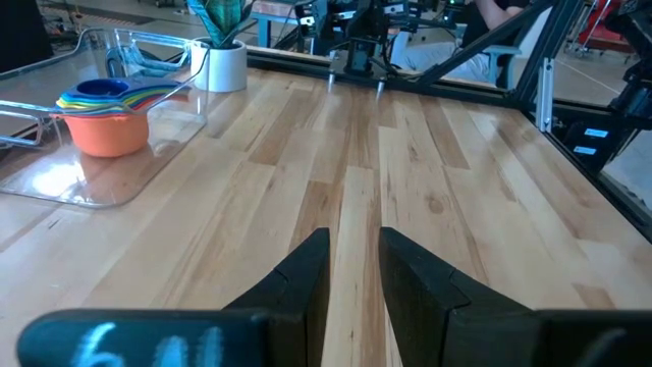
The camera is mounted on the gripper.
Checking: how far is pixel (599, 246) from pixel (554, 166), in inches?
It comes to 7.4 in.
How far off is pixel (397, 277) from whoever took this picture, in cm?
Approximately 8.6 cm.
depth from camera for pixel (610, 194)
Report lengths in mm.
Its depth is about 458 mm.
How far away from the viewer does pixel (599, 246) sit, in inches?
Depth: 14.3 in.
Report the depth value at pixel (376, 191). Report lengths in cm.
I'd estimate 39.7 cm.
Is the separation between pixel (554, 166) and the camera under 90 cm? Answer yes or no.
Yes
